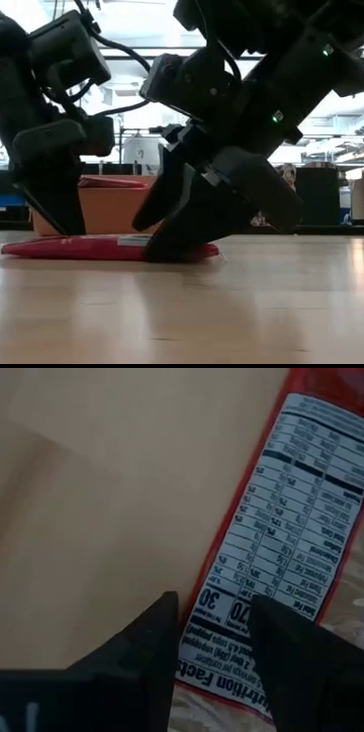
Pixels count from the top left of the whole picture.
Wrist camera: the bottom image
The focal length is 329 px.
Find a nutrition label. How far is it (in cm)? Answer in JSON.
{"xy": [298, 519], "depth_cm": 11.5}
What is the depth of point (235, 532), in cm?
11.1
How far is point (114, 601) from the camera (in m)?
0.103
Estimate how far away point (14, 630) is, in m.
0.096
